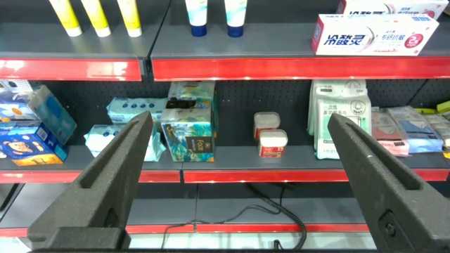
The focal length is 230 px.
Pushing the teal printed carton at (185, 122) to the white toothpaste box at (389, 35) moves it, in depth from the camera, closer
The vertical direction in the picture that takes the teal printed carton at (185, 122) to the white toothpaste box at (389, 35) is up.
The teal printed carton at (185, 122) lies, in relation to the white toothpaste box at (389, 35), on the left side of it in the image.
